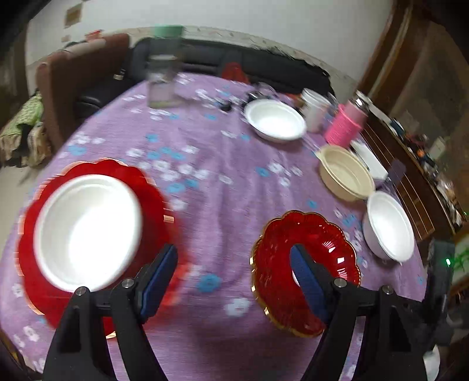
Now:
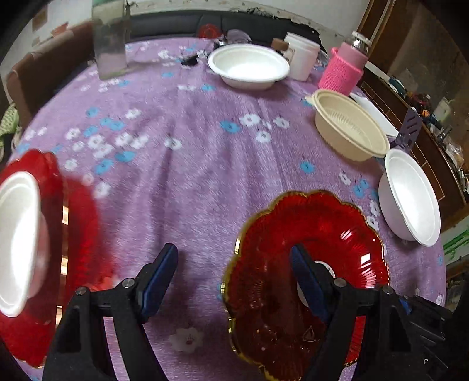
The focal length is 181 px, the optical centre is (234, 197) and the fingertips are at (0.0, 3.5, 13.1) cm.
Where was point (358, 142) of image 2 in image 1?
[348, 187]
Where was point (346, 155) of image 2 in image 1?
[340, 196]
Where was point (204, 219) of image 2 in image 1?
[249, 232]
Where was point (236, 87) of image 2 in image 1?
[265, 139]
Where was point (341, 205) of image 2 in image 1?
[326, 224]
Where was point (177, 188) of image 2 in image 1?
[231, 211]
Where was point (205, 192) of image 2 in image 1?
[249, 215]
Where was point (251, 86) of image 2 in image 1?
[277, 140]
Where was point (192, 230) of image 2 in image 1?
[242, 238]
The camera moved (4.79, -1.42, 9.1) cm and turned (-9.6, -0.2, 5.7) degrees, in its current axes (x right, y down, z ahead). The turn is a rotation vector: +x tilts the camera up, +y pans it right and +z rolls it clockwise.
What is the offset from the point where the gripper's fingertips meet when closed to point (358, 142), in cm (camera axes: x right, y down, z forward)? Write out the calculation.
Same point in image 1: (348, 187)
Lens distortion: too large to triangulate
Depth by eye ≈ 17.6 cm
Right of the camera ≈ 15.4 cm
Down from the camera ≈ -6.8 cm
Offset = (right, down, depth) - fingertips = (15.4, -6.8, 17.6) - (0.0, 3.5, 13.1) = (15.4, -10.3, 4.5) cm
Between the fingers? no
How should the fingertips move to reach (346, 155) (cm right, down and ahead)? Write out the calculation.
Same point in image 1: (340, 196)
Lens distortion: too large to triangulate
Depth by eye ≈ 21.7 cm
Right of the camera ≈ 16.1 cm
Down from the camera ≈ -6.0 cm
Offset = (right, down, depth) - fingertips = (16.1, -6.0, 21.7) - (0.0, 3.5, 13.1) = (16.1, -9.5, 8.6) cm
Between the fingers? no
